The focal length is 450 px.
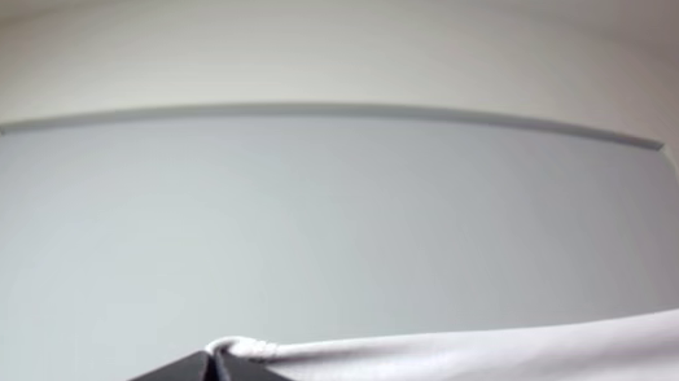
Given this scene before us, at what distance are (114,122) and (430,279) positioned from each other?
2.434 ft

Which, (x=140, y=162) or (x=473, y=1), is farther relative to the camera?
(x=473, y=1)

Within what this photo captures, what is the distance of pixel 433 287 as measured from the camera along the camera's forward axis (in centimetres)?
78.9

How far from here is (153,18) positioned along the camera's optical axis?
1.093m

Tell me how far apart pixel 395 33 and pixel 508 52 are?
0.320 m

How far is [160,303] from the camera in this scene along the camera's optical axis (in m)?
0.721

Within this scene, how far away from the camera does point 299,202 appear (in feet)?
2.769

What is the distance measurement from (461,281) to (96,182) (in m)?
0.750

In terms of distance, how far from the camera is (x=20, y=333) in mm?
654

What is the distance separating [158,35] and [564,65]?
112.2 cm

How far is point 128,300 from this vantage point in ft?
2.353

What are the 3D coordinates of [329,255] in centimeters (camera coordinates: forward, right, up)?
(79.8, -1.6, -11.6)

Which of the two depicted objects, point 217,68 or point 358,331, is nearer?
point 358,331

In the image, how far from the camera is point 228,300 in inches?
29.12

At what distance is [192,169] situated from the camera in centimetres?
86.1

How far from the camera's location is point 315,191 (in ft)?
2.815

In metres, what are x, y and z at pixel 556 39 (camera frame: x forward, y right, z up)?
(1.212, 0.695, 0.466)

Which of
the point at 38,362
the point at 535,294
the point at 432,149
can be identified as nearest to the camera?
the point at 38,362

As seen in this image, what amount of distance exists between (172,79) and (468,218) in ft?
2.354

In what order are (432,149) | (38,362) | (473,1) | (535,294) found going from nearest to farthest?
(38,362) → (535,294) → (432,149) → (473,1)

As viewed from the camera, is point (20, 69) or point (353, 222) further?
point (20, 69)

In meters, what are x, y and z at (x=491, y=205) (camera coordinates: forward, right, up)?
(0.882, 0.315, -0.023)

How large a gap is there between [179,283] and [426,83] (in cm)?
70.5
